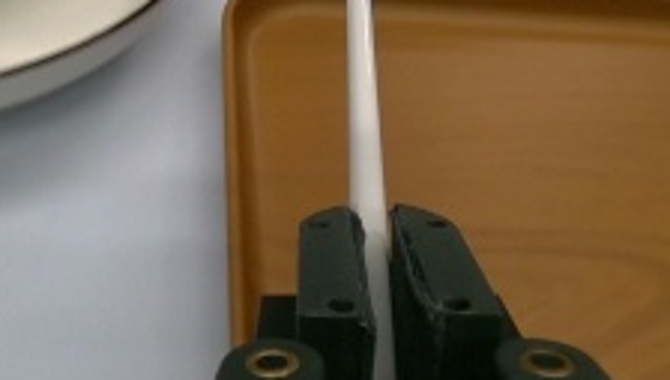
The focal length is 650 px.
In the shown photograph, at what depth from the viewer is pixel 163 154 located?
0.180 metres

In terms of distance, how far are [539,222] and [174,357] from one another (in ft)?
0.342

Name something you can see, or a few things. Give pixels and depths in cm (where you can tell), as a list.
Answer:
- white chopstick [360,46]
- brown wooden tray [641,166]: 20.5 cm

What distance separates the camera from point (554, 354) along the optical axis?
73mm

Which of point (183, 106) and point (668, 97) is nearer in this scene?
point (183, 106)

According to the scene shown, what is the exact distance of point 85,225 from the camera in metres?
0.159

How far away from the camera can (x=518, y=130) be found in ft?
0.678

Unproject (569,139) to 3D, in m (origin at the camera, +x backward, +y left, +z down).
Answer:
(-0.208, -0.073, -0.016)

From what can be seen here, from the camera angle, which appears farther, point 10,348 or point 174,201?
point 174,201

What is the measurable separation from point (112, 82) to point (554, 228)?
135 millimetres

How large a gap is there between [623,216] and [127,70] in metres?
0.154

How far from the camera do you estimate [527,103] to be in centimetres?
21.7

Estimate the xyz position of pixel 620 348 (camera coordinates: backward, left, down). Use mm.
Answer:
(-158, -69, 39)

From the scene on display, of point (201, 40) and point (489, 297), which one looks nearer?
point (489, 297)

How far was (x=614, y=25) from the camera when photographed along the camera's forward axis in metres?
0.257

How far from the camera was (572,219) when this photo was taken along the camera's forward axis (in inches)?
7.27

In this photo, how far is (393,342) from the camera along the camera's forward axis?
93 millimetres

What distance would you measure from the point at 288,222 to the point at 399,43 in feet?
0.298
